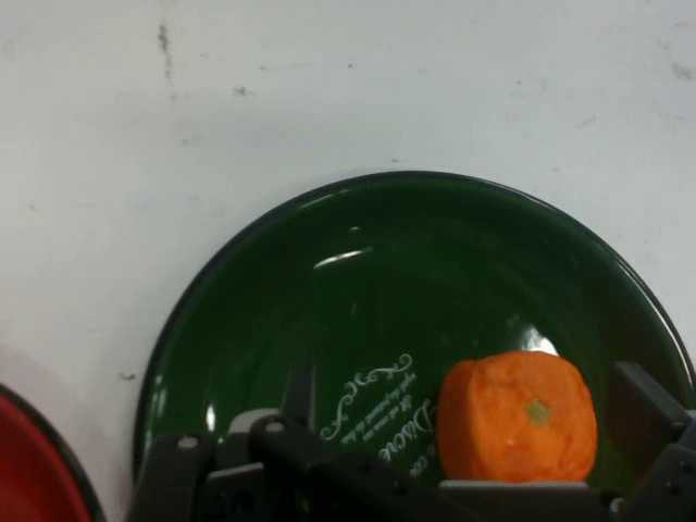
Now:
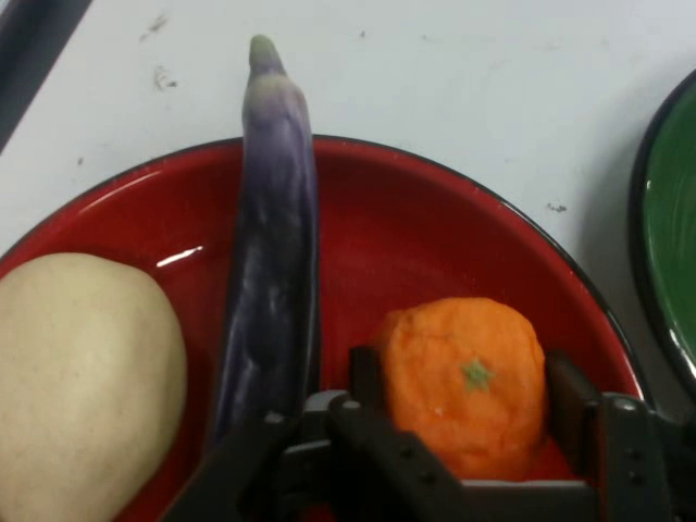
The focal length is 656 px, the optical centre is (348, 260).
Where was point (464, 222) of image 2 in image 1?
[4, 427]
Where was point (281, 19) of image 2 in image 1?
out of view
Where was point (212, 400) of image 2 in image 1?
out of view
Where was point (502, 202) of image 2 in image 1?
[25, 412]
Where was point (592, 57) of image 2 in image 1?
[179, 215]
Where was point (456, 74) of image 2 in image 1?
[54, 245]
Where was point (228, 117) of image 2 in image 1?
out of view
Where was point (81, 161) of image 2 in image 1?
out of view
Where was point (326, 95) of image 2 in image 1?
out of view
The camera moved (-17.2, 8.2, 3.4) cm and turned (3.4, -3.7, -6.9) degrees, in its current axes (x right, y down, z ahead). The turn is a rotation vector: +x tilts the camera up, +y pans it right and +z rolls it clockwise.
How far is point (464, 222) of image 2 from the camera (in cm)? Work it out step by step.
Same point in image 1: (4, 427)
Lens distortion: small
Corrected for the turn = (4, 427) rotated by (-3.4, 3.7, 6.9) degrees = (32, 423)
Parallax in x = 32 - 464 = -432 px
Pixels from centre = 32 - 348 = -316 px
Depth = (focal length × move right - pixels from centre × move ahead) / parallax = (656 × (-17.2) - (-316) × 3.4) / (-432) = (-11283.2 - (-1074.4)) / (-432) = -10208.8 / (-432) = 23.6 cm
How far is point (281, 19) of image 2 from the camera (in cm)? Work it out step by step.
Same point in image 1: out of view, so can't triangulate
Depth ≈ 32.4 cm
